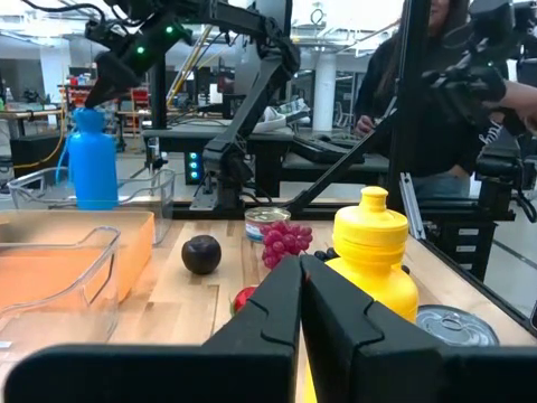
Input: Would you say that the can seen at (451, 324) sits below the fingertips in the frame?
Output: Yes.
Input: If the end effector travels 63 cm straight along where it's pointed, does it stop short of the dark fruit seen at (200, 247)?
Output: No.
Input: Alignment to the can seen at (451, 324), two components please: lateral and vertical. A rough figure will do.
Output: 18 cm to the right and 19 cm down.
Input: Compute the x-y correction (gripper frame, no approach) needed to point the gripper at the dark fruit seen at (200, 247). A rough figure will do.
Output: Shift 11 cm to the left and 18 cm down.
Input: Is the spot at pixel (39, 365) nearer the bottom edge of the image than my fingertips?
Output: Yes.
